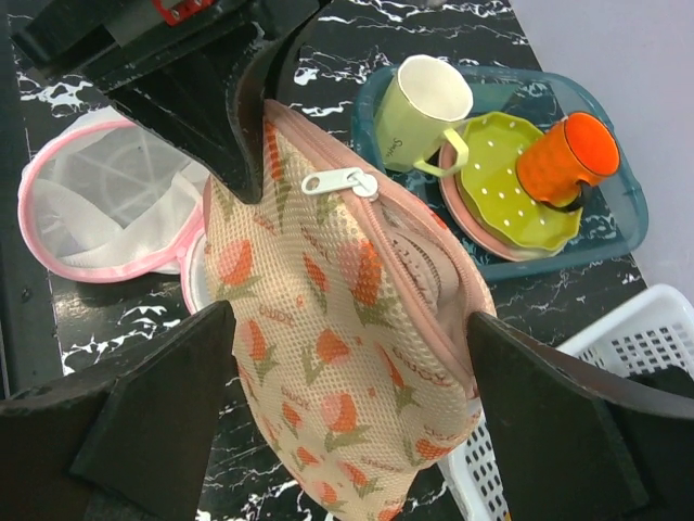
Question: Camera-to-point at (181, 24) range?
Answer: About 4.1 inches.

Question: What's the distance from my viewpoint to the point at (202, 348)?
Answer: Its depth is about 4.7 inches.

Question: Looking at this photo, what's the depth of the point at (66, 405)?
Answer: It's roughly 2.6 inches from the lens.

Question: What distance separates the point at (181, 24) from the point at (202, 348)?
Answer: Looks like 3.3 inches.

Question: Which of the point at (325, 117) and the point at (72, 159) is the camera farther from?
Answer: Probably the point at (325, 117).

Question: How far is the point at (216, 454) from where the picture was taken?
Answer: It's about 14.1 inches away.

